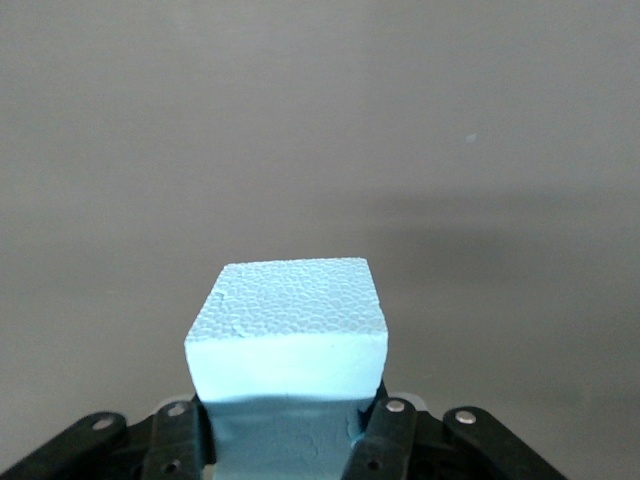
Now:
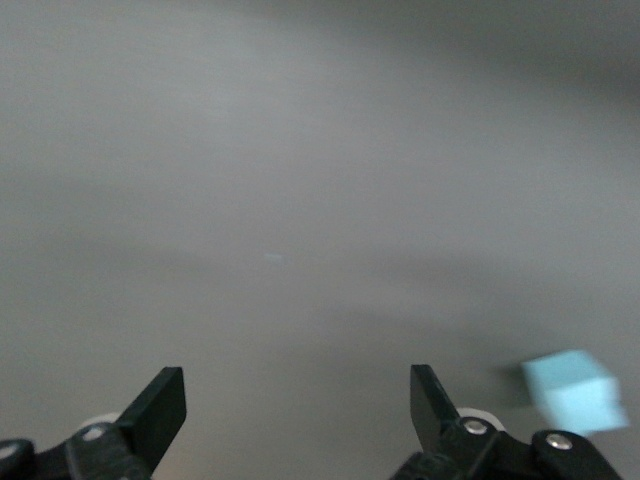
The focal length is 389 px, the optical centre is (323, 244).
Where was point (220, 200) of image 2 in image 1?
[420, 91]
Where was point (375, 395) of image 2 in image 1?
[584, 244]
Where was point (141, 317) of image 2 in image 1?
[354, 227]
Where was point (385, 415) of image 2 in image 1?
[595, 261]
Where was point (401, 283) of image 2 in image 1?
[606, 129]
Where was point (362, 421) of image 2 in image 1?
[573, 272]
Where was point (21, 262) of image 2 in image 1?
[231, 204]
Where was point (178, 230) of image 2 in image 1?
[381, 132]
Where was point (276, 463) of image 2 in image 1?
[494, 330]
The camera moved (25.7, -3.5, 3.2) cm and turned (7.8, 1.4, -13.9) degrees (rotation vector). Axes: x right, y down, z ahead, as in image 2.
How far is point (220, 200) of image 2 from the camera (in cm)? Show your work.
In image 1: (420, 91)
Lens distortion: small
Corrected for the turn = (420, 91) rotated by (-7.8, -1.4, 13.9) degrees = (433, 175)
Shift in x = 433 - 220 = 213 px
Pixels from centre = 433 - 323 = 110 px
Depth = (focal length × move right - pixels from centre × move ahead) / shift = (389 × 25.7 - 110 × 3.2) / 213 = (9997.3 - 352) / 213 = 9645.3 / 213 = 45.3 cm
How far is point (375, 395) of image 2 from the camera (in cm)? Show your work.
In image 1: (584, 244)
Lens distortion: small
Corrected for the turn = (584, 244) rotated by (-7.8, -1.4, 13.9) degrees = (562, 359)
Shift in x = 562 - 375 = 187 px
Pixels from centre = 562 - 323 = 239 px
Depth = (focal length × move right - pixels from centre × move ahead) / shift = (389 × 25.7 - 239 × 3.2) / 187 = (9997.3 - 764.8) / 187 = 9232.5 / 187 = 49.4 cm
